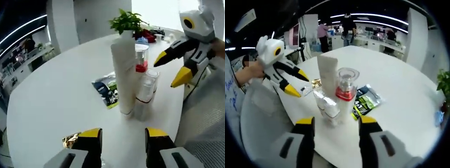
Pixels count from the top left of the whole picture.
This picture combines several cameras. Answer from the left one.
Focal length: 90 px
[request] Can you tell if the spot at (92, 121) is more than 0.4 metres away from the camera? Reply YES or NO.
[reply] NO.
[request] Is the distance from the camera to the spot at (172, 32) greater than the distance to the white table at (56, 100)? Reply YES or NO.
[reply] YES.
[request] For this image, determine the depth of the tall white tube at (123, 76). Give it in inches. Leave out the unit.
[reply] 5.3
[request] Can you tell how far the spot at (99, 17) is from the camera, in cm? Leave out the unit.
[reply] 220.9
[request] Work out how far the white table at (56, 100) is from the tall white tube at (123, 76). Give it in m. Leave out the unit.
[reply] 0.309
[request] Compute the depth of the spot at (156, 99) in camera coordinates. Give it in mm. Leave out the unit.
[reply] 257
